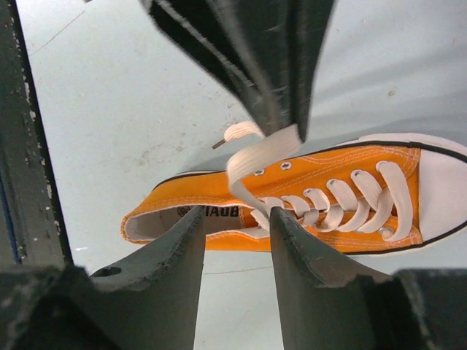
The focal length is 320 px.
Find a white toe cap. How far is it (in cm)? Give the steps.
Position in the image: (452, 198)
Opposite edges: (451, 231), (452, 156)
Size in the image = sqrt((452 - 451)^2 + (231 - 156)^2) = 75 px
Actual size ≈ 4.9 cm
Distance = focal length * actual size / size in the image = 320 * 4.9 / 75 = 20.9 cm
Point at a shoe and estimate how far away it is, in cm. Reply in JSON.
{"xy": [388, 191], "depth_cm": 19.9}
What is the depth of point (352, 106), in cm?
24.7
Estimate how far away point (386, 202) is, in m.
0.199
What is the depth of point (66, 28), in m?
0.297
